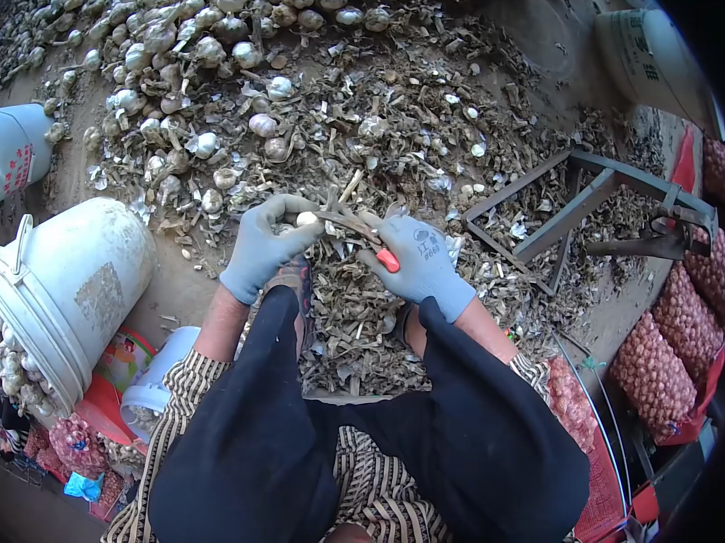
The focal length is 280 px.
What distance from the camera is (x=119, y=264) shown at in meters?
0.358

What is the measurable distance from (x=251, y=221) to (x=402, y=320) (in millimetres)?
336

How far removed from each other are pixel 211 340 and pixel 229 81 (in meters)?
0.400

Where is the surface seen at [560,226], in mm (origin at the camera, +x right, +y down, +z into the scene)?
(395, -87, 444)

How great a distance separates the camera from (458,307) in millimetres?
343

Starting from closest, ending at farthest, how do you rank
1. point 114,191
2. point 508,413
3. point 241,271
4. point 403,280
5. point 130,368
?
point 508,413, point 241,271, point 403,280, point 114,191, point 130,368

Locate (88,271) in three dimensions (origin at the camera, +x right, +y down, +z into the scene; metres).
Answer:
(-0.421, 0.000, 0.276)

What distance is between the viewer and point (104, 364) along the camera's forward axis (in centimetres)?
44.9

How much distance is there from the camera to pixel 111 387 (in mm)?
413

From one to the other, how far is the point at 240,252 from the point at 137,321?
0.577 m

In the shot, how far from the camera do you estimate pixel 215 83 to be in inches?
13.25

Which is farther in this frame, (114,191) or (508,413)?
(114,191)

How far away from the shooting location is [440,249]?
0.357 meters

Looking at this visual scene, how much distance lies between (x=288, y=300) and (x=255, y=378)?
5.37 inches

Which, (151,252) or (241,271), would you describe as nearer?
(241,271)

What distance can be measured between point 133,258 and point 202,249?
0.149 metres

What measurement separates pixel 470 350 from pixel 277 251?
0.744ft

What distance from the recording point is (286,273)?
49.2 cm

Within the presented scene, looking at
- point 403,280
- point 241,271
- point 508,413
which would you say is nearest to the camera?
point 508,413

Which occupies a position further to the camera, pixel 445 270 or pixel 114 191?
pixel 114 191

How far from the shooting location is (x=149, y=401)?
368 millimetres

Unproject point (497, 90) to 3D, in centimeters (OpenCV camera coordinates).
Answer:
(27.3, -33.8, 40.4)

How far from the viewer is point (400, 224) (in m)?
0.367
